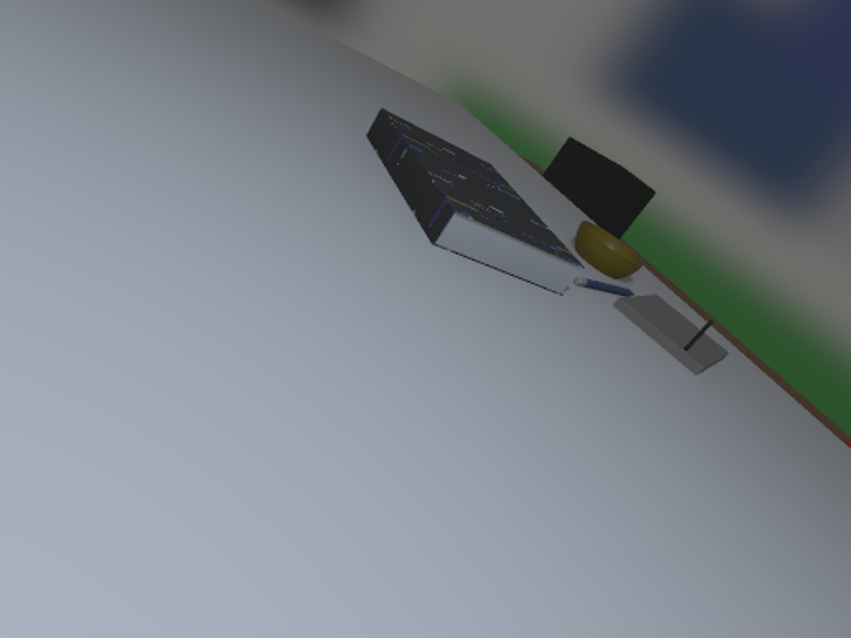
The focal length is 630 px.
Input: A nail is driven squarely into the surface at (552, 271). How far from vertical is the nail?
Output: 90°
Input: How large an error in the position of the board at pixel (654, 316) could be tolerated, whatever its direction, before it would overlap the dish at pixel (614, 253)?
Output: 0.03 metres
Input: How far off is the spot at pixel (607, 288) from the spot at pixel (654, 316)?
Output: 0.06 metres
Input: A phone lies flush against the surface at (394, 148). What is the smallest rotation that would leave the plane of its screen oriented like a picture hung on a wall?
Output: 1°
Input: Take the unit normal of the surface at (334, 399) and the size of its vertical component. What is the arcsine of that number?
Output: 90°
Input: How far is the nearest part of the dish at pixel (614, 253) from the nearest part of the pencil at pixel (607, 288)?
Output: 0.03 metres
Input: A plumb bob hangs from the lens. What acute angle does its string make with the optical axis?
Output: 66°
